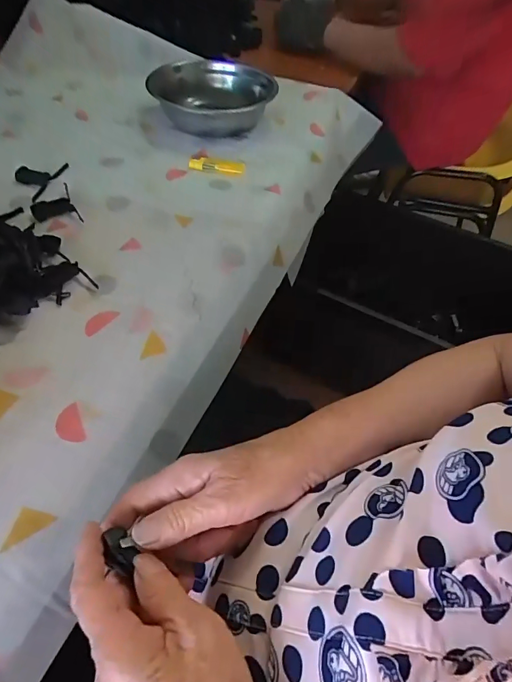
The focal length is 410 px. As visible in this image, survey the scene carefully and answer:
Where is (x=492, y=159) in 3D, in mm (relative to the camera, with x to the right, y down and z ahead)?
(628, -482, 1083)

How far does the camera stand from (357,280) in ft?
3.351

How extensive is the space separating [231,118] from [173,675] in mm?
641

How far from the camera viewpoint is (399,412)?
31.6 centimetres

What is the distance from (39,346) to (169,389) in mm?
132

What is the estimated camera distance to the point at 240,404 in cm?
40.7

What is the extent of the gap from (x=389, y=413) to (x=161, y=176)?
45.2cm

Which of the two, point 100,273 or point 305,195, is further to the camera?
point 305,195

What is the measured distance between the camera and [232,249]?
1.622 ft

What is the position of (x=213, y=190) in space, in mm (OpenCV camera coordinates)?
(-57, -203, 548)

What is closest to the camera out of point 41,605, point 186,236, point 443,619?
point 443,619

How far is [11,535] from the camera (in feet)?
0.904

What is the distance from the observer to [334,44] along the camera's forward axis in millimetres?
952

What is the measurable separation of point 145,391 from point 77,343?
85 mm

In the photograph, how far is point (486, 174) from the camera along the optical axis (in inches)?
38.72

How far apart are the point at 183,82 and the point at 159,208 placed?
1.026 ft

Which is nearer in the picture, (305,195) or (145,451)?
(145,451)

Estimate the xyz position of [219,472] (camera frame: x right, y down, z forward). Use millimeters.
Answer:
(-23, 84, 261)

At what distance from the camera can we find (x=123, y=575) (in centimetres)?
25.2

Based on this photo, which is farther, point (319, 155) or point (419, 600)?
point (319, 155)

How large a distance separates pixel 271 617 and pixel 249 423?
18.8 cm

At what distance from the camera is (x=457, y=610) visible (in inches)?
7.48

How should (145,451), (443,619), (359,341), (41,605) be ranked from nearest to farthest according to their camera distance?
(443,619) → (41,605) → (145,451) → (359,341)
